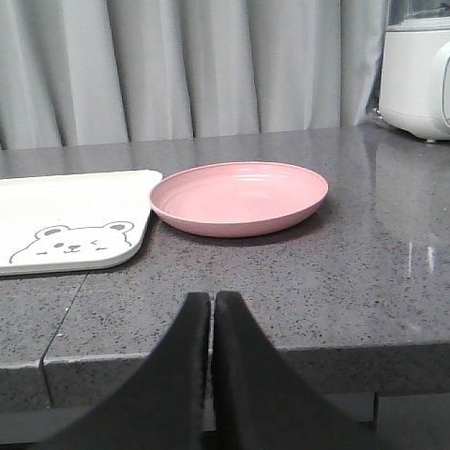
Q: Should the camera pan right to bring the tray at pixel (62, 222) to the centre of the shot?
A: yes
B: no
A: B
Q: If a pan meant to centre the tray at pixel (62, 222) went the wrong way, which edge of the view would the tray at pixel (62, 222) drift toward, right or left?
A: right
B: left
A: B
